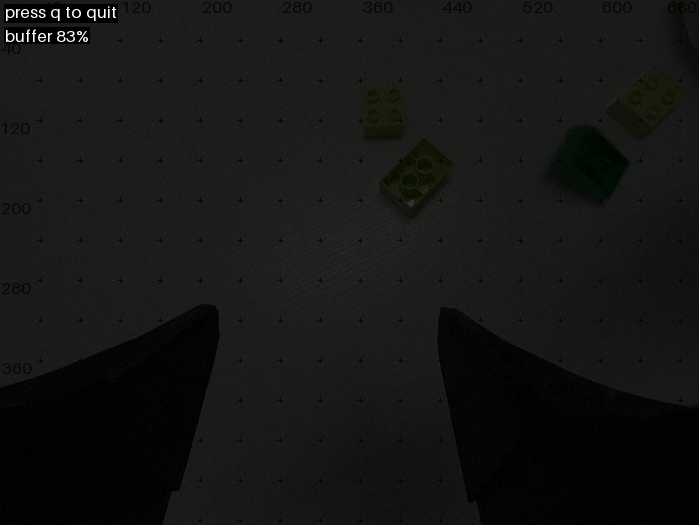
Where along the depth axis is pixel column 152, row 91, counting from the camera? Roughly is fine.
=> 362 mm
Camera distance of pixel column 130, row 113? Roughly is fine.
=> 361 mm
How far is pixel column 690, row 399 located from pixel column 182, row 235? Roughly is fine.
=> 393 mm
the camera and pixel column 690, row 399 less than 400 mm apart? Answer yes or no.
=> yes
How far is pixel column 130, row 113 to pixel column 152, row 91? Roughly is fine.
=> 26 mm
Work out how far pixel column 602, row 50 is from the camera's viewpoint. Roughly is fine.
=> 337 mm
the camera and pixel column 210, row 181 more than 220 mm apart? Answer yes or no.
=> yes
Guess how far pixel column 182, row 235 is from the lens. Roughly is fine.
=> 343 mm
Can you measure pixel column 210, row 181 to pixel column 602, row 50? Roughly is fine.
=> 330 mm
